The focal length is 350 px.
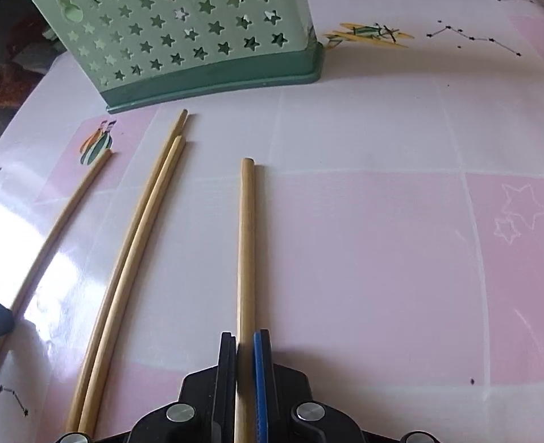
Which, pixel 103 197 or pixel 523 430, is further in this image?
pixel 103 197

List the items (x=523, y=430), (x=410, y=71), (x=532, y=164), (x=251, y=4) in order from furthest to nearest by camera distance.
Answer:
(x=410, y=71), (x=251, y=4), (x=532, y=164), (x=523, y=430)

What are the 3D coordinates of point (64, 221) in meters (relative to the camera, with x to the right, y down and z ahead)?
(-0.139, -0.003, 0.206)

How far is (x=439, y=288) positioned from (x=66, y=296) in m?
0.187

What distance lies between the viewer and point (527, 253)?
0.391 ft

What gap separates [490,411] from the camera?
9.0 cm

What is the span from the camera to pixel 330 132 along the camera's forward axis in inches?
7.34

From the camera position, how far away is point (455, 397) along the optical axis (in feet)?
0.320

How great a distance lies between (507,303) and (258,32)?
198 millimetres

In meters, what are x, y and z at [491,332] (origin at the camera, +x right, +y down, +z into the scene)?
(0.083, 0.039, 0.107)

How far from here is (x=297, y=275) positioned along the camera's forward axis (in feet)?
0.466

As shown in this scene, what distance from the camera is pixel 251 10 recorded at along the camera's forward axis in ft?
0.605

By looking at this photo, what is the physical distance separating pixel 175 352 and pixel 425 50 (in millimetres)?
248

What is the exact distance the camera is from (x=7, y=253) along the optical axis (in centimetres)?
21.0

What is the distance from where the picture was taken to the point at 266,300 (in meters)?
0.139

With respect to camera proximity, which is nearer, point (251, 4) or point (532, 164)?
point (532, 164)

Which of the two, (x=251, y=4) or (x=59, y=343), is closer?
(x=59, y=343)

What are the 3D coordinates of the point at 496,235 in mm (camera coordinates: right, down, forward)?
(97, 3, 128)

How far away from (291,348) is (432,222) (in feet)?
0.261

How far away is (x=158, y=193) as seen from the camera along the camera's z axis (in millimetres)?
187

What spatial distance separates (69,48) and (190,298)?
224 mm

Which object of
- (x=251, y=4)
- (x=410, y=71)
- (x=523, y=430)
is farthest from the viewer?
(x=410, y=71)

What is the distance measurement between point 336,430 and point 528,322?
0.304 feet
